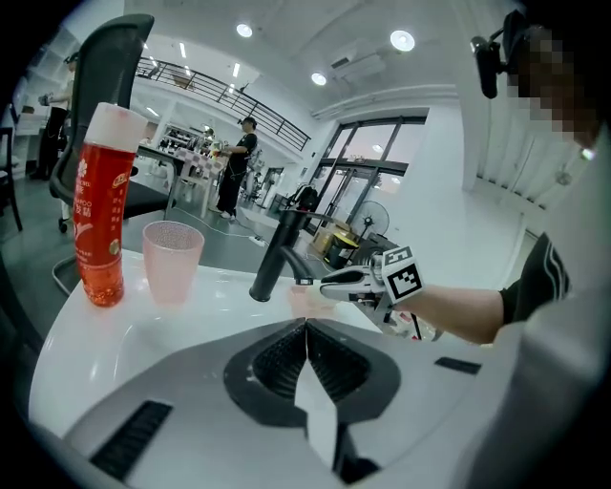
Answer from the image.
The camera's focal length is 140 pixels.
The direct distance between the surface at (376, 279) and the surface at (383, 160) works out to 4.02 m.
Going straight from the surface at (356, 140) to the surface at (210, 300) covers 5.35 m.
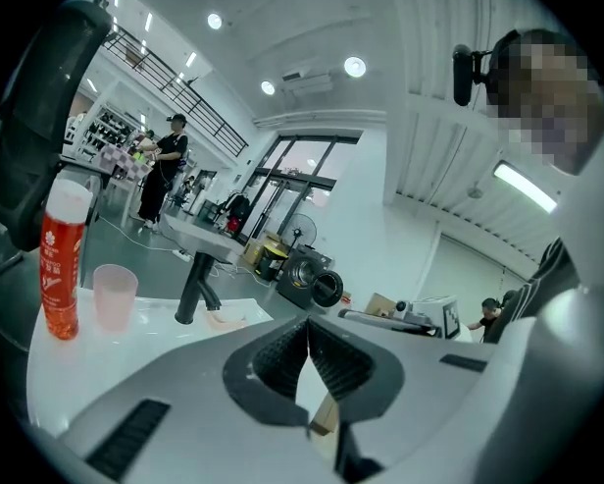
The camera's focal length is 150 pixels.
The direct distance between the surface at (353, 120) and the surface at (269, 293) works out to 4.79 m.
Going straight from the surface at (336, 144) to the surface at (270, 258) covers 3.86 m.
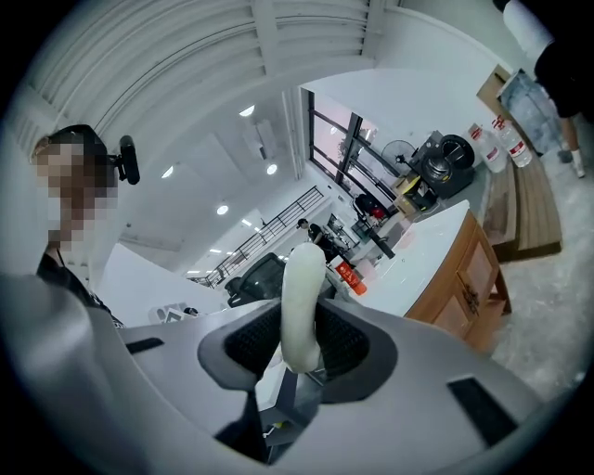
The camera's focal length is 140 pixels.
The direct distance between the surface at (201, 293) and the surface at (210, 186) works out to 3.92 m.
Going straight from the surface at (241, 268) to the surface at (345, 164) covers 6.50 m.
